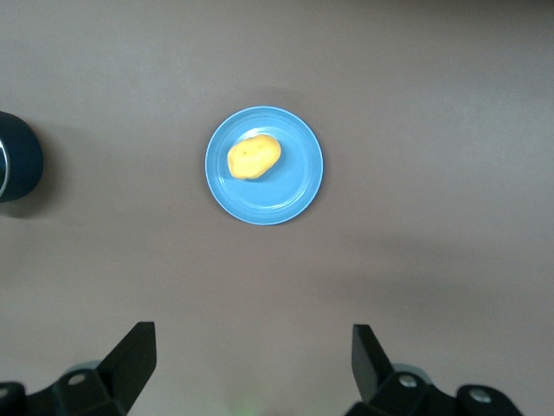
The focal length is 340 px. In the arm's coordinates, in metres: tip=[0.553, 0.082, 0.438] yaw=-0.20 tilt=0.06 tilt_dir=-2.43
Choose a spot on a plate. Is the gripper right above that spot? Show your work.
Plate: pixel (270, 199)
Spot straight below the gripper: (280, 202)
Error right in the image ≈ -0.017 m
Error up in the image ≈ 0.005 m
Image right, in the arm's axes = (cos(yaw), sin(yaw)) = (cos(-0.20), sin(-0.20)) = (0.980, -0.199)
Image up, in the arm's axes = (-sin(yaw), cos(yaw)) = (0.199, 0.980)
Move = error right × image right + error up × image up = -0.017 × (0.980, -0.199) + 0.005 × (0.199, 0.980) = (-0.016, 0.008) m
Goal = tip + move = (0.553, 0.082) + (-0.016, 0.008) = (0.537, 0.090) m
Length of the move = √((-0.016)² + 0.008²) = 0.018 m
Lined up (within 0.02 m)? 0.018 < 0.02, so yes
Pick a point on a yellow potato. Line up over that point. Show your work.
Yellow potato: pixel (253, 155)
Spot straight below the gripper: (280, 202)
Error right in the image ≈ -0.041 m
Error up in the image ≈ 0.082 m
Image right, in the arm's axes = (cos(yaw), sin(yaw)) = (cos(-0.20), sin(-0.20)) = (0.980, -0.199)
Image up, in the arm's axes = (-sin(yaw), cos(yaw)) = (0.199, 0.980)
Move = error right × image right + error up × image up = -0.041 × (0.980, -0.199) + 0.082 × (0.199, 0.980) = (-0.024, 0.089) m
Goal = tip + move = (0.553, 0.082) + (-0.024, 0.089) = (0.529, 0.171) m
Length of the move = √((-0.024)² + 0.089²) = 0.092 m
Lined up before the move (within 0.02 m)? 0.092 ≥ 0.02, so no
